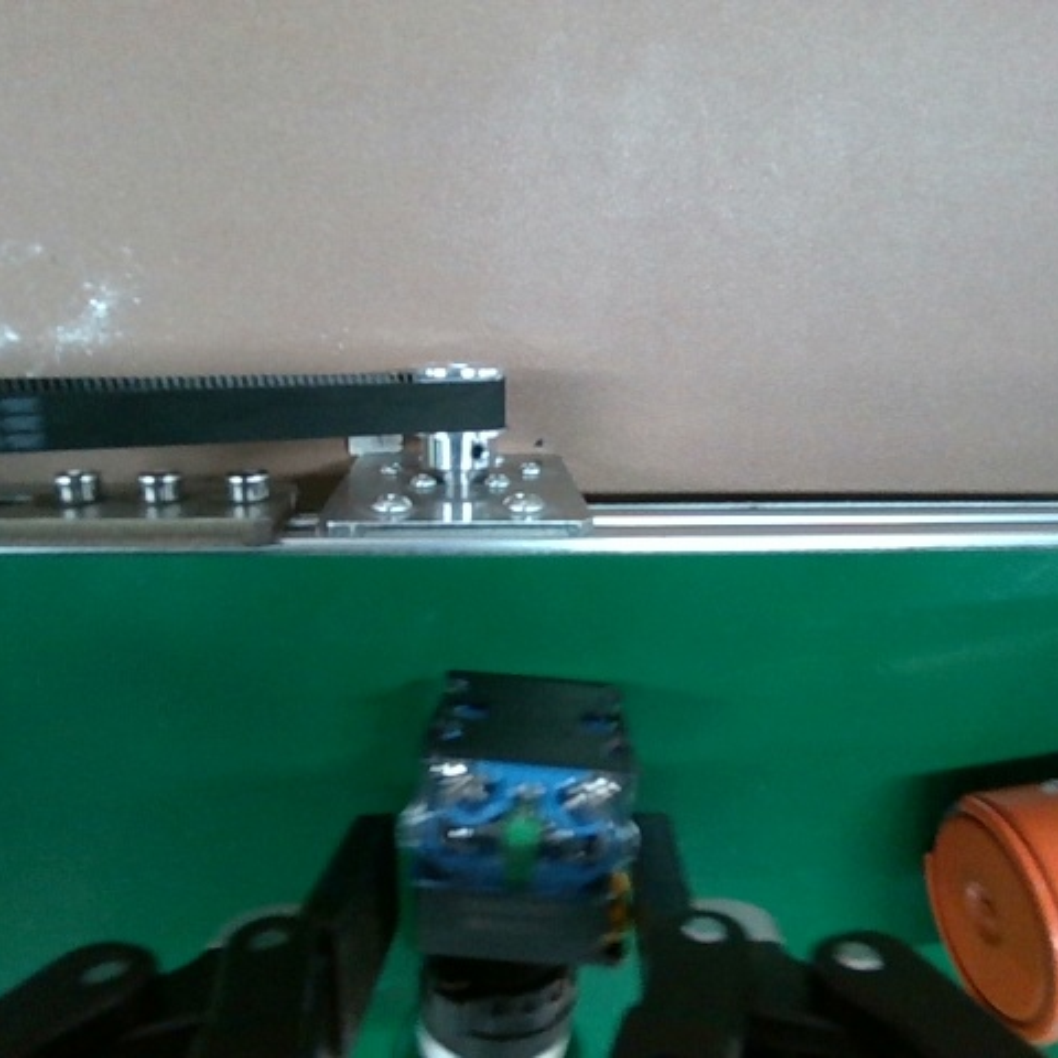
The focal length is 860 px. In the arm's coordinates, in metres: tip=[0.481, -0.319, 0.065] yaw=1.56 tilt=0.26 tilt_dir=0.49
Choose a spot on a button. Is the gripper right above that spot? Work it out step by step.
Button: at (516, 829)
Where the gripper would land: (513, 861)
Error right in the image ≈ 0.000 m
Error up in the image ≈ 0.027 m
Image right, in the arm's axes = (cos(yaw), sin(yaw)) = (cos(1.56), sin(1.56)) = (0.011, 1.000)
Image up, in the arm's axes = (-sin(yaw), cos(yaw)) = (-1.000, 0.011)
Move = error right * image right + error up * image up = 0.000 * (0.011, 1.000) + 0.027 * (-1.000, 0.011) = (-0.027, 0.000) m
Target = tip + move = (0.481, -0.319) + (-0.027, 0.000) = (0.454, -0.319) m
Length of the move = sqrt((-0.027)^2 + 0.000^2) = 0.027 m
Lined up (within 0.02 m)? 0.027 >= 0.02, so no
